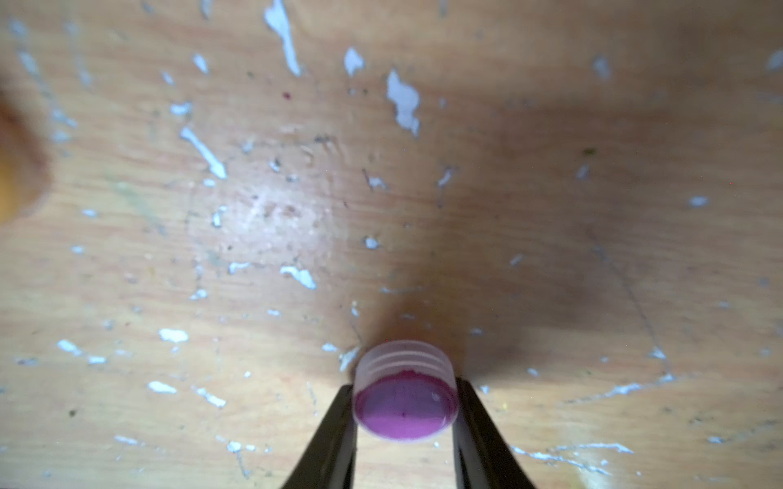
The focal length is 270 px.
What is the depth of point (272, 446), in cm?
11.8
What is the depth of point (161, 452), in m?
0.12
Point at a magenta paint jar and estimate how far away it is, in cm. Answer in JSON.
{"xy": [406, 403], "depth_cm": 7.8}
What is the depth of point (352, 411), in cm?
8.5
